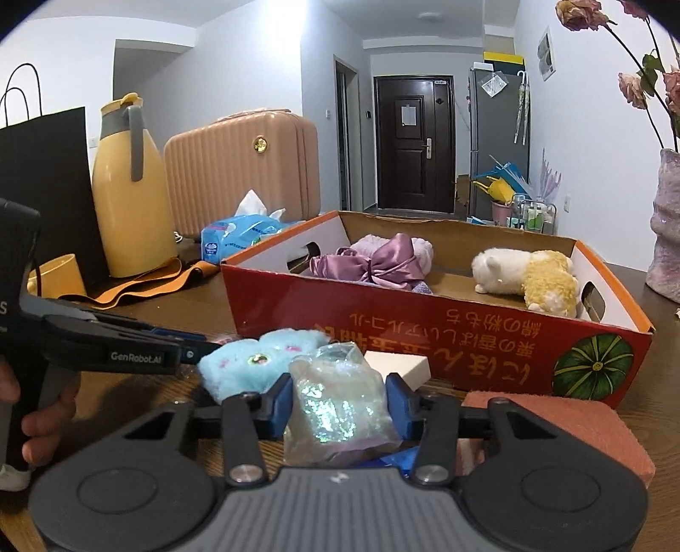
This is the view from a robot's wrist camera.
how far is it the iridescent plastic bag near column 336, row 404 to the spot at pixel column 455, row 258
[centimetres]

31.2 cm

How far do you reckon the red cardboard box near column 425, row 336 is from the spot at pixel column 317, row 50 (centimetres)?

338.0 cm

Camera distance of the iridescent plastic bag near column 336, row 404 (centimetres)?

12.3 cm

